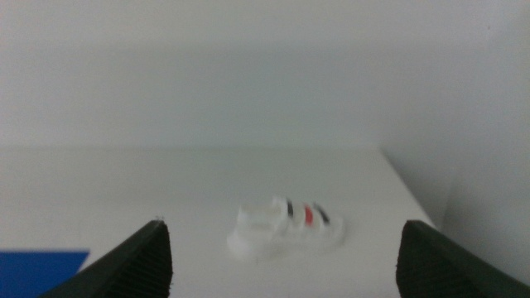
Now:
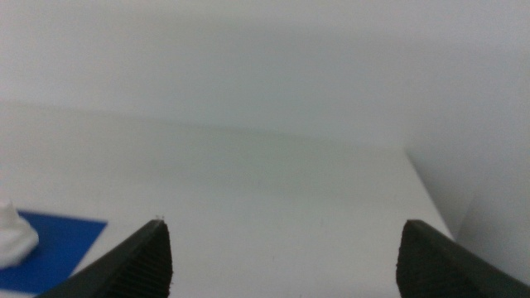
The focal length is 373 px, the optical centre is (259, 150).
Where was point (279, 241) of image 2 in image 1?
[262, 248]
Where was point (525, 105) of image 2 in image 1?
[487, 90]
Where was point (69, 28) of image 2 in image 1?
[37, 64]
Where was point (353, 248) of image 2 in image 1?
[334, 247]
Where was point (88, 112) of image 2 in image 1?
[64, 146]
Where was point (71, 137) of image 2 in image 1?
[48, 172]
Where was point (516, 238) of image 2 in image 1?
[495, 219]
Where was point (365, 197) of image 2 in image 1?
[344, 196]
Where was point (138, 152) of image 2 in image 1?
[117, 179]
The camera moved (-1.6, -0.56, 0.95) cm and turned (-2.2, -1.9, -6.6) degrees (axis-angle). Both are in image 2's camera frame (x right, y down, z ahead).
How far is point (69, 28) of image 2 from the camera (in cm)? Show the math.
In image 1: (37, 64)
Lens distortion: small
Without the rotation = (37, 64) rotated by (2.2, 1.9, 6.6) degrees = (63, 26)
Disparity in x = 63 - 69 = -6 px, too small to triangulate
Depth by eye ≈ 59.0 cm
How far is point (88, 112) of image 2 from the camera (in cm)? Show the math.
In image 1: (64, 146)
Lens distortion: small
Without the rotation = (64, 146) rotated by (2.2, 1.9, 6.6) degrees = (82, 110)
Disparity in x = 82 - 88 = -6 px, too small to triangulate
Depth by eye ≈ 64.5 cm
